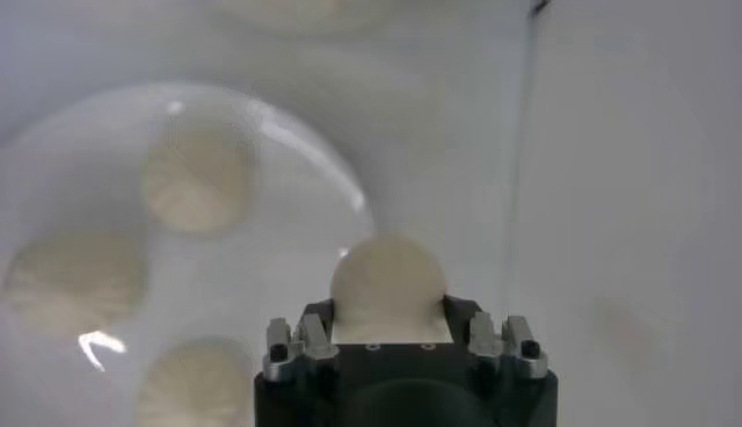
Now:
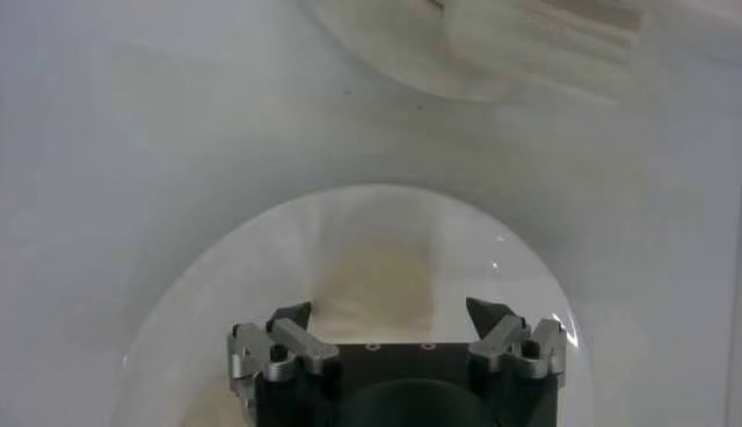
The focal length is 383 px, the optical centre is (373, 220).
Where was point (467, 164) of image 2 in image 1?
[290, 82]
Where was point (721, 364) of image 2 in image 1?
[500, 260]
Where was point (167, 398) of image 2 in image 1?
[1, 244]
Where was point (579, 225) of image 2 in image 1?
[386, 141]
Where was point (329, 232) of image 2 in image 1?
[159, 119]
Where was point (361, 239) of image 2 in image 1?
[188, 128]
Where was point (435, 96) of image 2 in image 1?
[263, 24]
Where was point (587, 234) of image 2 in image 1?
[392, 149]
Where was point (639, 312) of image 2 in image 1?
[435, 214]
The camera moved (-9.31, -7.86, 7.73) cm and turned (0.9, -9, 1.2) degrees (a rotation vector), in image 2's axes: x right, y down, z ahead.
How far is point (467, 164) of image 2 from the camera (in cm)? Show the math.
In image 1: (290, 82)
Lens distortion: small
Corrected for the turn = (290, 82) rotated by (-0.9, 9, -1.2) degrees = (349, 93)
Parallax in x = 349 - 467 = -118 px
Pixels from centre = 349 - 373 = -24 px
Depth = (focal length · move right - pixels from centre · move ahead) / parallax = (383 · (-9.31) - (-24) · 7.73) / (-118) = (-3565.73 - (-185.52)) / (-118) = -3380.21 / (-118) = 28.6 cm
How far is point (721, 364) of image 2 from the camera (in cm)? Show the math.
In image 1: (500, 260)
Lens distortion: small
Corrected for the turn = (500, 260) rotated by (-0.9, 9, -1.2) degrees = (572, 266)
Parallax in x = 572 - 721 = -149 px
Pixels from centre = 572 - 373 = 199 px
Depth = (focal length · move right - pixels from centre · move ahead) / parallax = (383 · (-9.31) - 199 · 7.73) / (-149) = (-3565.73 - 1538.27) / (-149) = -5104 / (-149) = 34.3 cm
